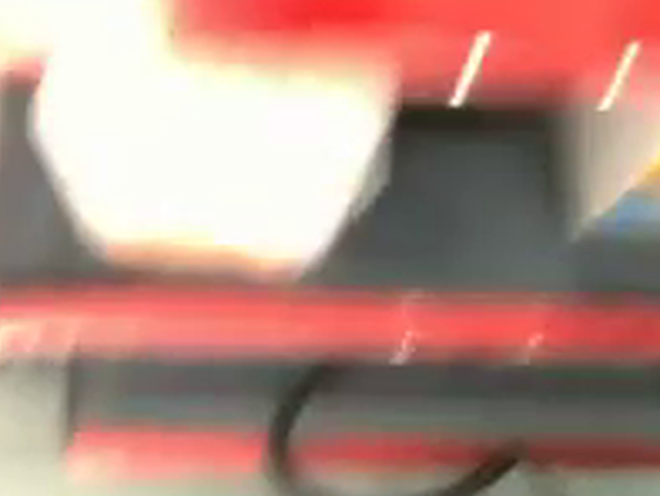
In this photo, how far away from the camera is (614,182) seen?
641mm

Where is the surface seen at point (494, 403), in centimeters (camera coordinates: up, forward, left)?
(-15.1, 113.0, -15.5)

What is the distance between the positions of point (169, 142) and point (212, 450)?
0.67 meters

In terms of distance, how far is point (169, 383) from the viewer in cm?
105.2

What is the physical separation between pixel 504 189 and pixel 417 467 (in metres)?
0.59

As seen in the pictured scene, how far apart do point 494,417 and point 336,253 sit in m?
0.54

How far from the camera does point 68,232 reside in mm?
657

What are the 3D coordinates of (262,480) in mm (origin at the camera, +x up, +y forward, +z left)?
(-246, 1201, 77)

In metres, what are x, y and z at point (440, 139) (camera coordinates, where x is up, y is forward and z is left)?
(0.067, 0.688, -0.064)

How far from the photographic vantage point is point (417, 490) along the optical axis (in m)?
1.21

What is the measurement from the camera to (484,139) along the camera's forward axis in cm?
69.0

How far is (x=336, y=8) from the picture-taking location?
261 millimetres

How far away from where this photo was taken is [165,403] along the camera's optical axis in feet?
3.52

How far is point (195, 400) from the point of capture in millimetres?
1067

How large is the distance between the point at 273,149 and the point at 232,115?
0.02 m

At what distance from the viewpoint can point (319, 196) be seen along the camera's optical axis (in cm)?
56.4
